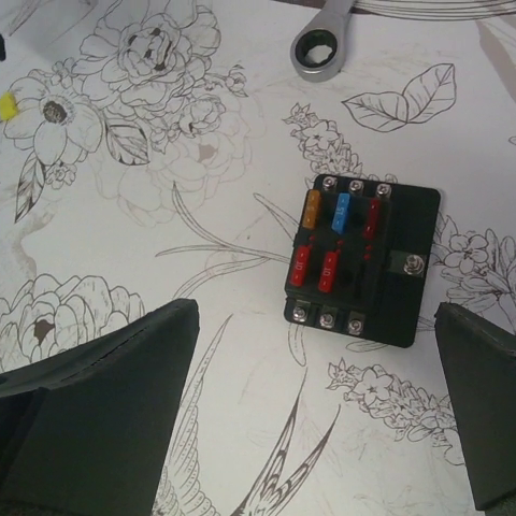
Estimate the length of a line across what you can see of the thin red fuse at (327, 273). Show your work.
Physical span ~ 2.0 cm
Edges: (324, 291), (333, 251)
Span in pixels = sqrt((333 - 324)**2 + (291 - 251)**2) = 41 px
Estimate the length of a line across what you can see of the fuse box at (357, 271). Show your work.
Physical span ~ 8.4 cm
Edges: (345, 334), (375, 181)
Span in pixels = sqrt((375 - 345)**2 + (334 - 181)**2) = 156 px
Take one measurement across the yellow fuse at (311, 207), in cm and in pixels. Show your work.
Physical span ~ 2.0 cm
Edges: (308, 228), (315, 190)
Span in pixels = sqrt((315 - 308)**2 + (228 - 190)**2) = 39 px
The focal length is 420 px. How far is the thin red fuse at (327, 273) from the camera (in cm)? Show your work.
Depth = focal length * physical span / span in pixels = 420 * 2.0 / 41 = 20.5 cm
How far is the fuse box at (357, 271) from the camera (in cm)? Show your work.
Depth = focal length * physical span / span in pixels = 420 * 8.4 / 156 = 22.6 cm
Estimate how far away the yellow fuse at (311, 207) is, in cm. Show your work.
Depth = focal length * physical span / span in pixels = 420 * 2.0 / 39 = 21.5 cm
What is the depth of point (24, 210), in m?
0.290
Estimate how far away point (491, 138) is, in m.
0.229
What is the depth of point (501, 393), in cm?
10.0
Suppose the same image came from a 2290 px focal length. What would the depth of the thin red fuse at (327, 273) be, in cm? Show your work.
Depth = focal length * physical span / span in pixels = 2290 * 2.0 / 41 = 111.7 cm
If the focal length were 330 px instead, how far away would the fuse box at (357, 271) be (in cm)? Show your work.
Depth = focal length * physical span / span in pixels = 330 * 8.4 / 156 = 17.8 cm
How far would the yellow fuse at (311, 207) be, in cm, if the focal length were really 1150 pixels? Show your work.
Depth = focal length * physical span / span in pixels = 1150 * 2.0 / 39 = 59.0 cm
